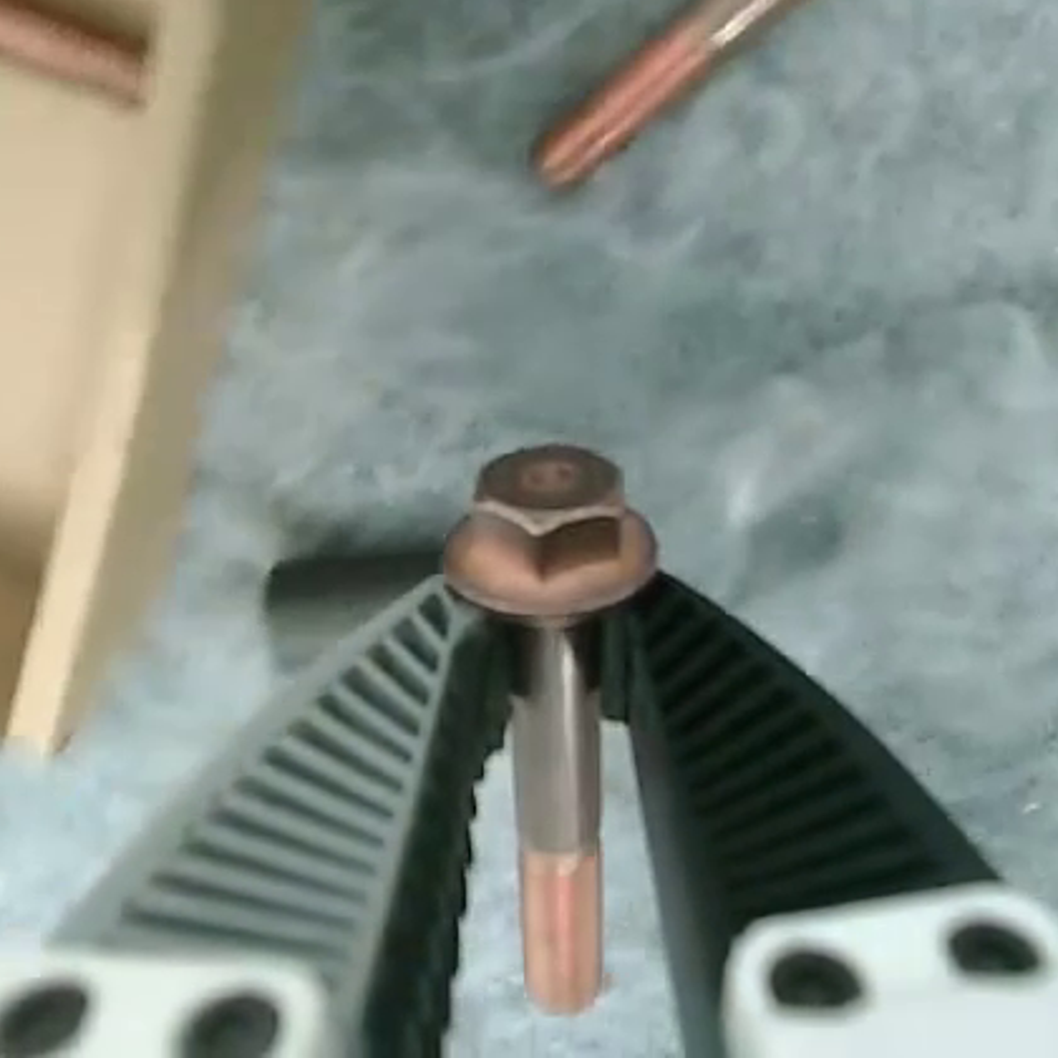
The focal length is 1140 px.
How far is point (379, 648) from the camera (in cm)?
10.9
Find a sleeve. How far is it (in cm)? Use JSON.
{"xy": [323, 590], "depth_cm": 17.8}
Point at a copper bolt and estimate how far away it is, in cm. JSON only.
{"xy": [555, 731], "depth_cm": 12.2}
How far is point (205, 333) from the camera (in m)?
0.16
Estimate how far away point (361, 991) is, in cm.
7.6
